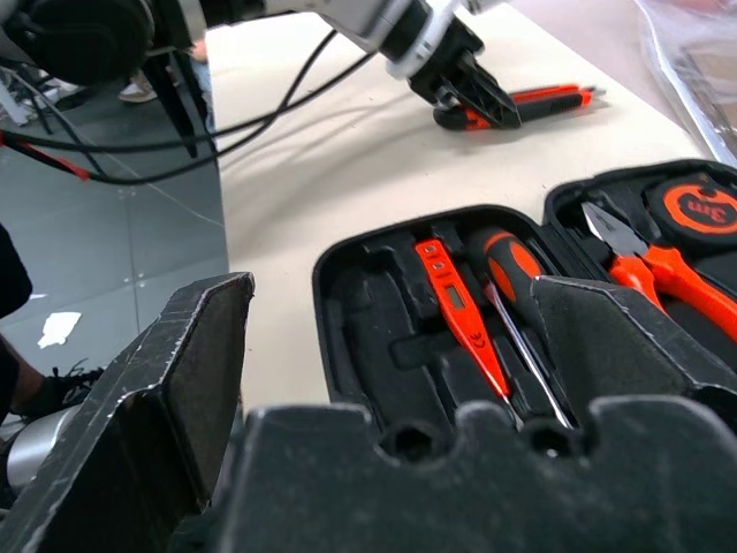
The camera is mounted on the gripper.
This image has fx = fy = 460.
distance from the slim orange tester at pixel [456, 307] to the point at [136, 354] is roughly 199mm
distance from the point at [352, 203] to the black-and-orange screwdriver at pixel [513, 270] is roughly 131mm
distance from the point at [462, 183] to the point at [232, 258] is roughly 173mm
distance from the point at [527, 248] to the point at [616, 85] is roughly 249mm
The range from the camera to the black-and-orange screwdriver at pixel [513, 270] is 252mm.
